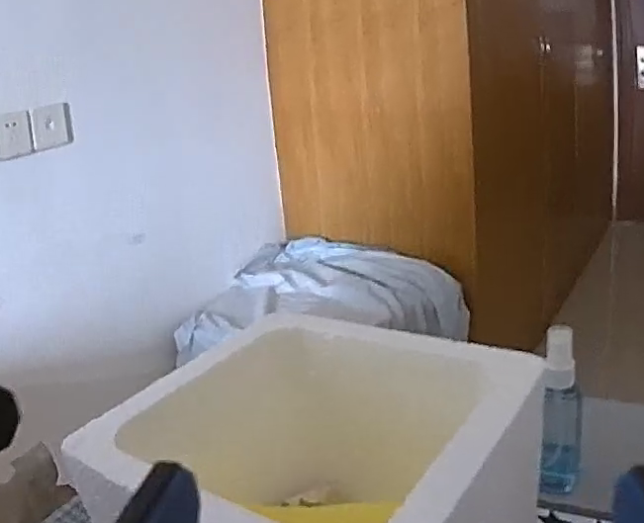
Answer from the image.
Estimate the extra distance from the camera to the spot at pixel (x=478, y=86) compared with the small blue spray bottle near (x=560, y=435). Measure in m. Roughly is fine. 1.0 metres
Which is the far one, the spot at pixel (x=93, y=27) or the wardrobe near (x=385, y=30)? the wardrobe near (x=385, y=30)
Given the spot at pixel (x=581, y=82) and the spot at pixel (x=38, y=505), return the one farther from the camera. the spot at pixel (x=581, y=82)
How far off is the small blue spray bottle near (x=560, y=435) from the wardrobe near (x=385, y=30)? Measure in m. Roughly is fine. 1.2 metres
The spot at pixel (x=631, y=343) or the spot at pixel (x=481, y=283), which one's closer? the spot at pixel (x=481, y=283)
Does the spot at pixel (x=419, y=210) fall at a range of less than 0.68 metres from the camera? no
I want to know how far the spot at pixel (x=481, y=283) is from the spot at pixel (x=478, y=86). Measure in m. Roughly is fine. 0.5 metres
